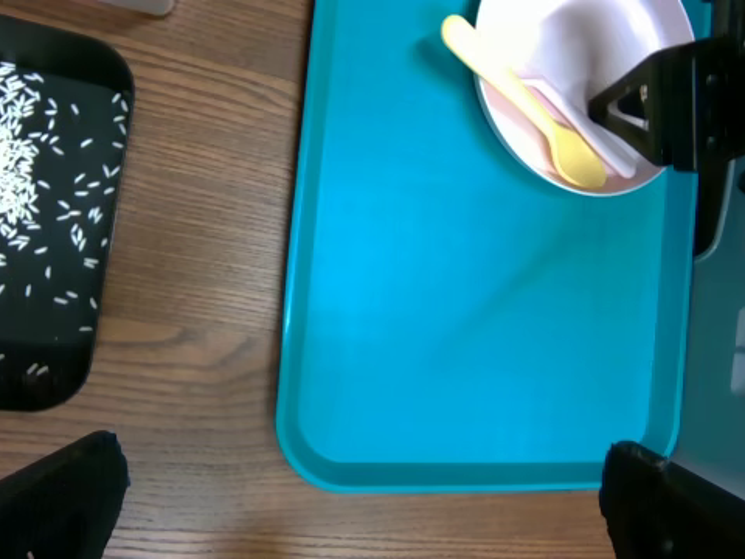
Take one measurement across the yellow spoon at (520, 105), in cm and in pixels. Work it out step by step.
Real span: about 15.6 cm
Edges: (443, 26), (600, 186)
Span in pixels = sqrt((600 - 443)^2 + (186 - 26)^2) = 224 px
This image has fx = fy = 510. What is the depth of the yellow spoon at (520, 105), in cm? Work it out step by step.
Depth = focal length * real span / span in pixels = 510 * 15.6 / 224 = 35.5 cm
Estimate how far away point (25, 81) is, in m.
0.271
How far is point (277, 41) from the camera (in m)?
0.311
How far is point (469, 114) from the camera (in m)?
0.346
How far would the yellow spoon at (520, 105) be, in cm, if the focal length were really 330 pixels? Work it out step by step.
Depth = focal length * real span / span in pixels = 330 * 15.6 / 224 = 23.0 cm
